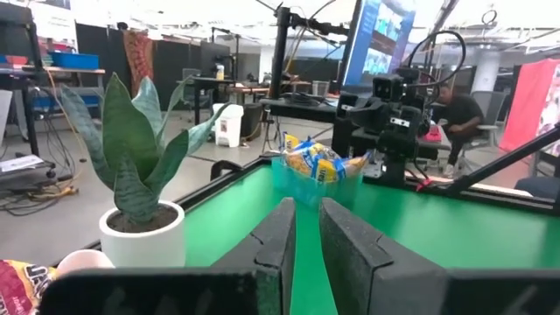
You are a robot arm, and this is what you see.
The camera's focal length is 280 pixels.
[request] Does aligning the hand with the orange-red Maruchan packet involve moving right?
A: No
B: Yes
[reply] A
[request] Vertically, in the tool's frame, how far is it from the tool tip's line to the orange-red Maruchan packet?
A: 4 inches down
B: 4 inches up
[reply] A
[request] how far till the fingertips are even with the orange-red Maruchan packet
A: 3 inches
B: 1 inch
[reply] A
